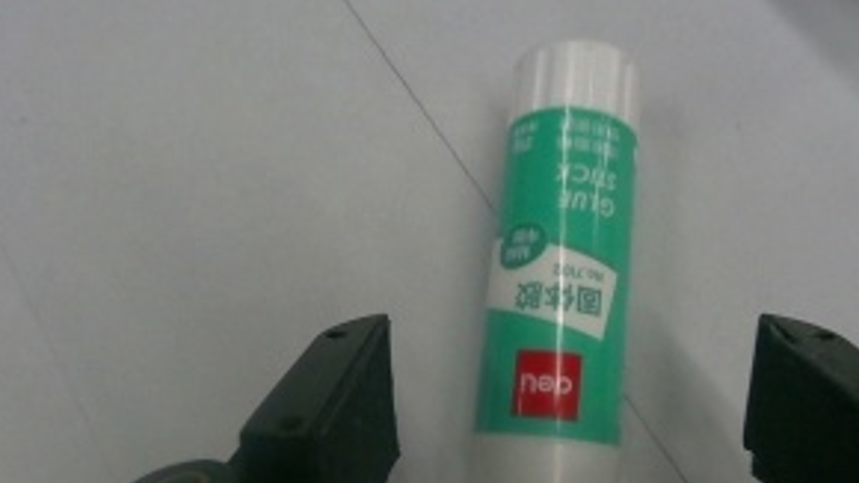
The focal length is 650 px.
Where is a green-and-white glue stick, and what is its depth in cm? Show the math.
Position in the image: (543, 466)
Edge pixels: (486, 322), (622, 329)
Apparent size = √((622 - 486)² + (329 - 322)²) = 136 px
True size ≈ 2.2 cm
Depth = focal length · true size / apparent size = 650 · 2.2 / 136 = 10.5 cm
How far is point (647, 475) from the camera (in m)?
0.121
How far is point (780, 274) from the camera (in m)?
0.128
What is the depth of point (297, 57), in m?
0.144
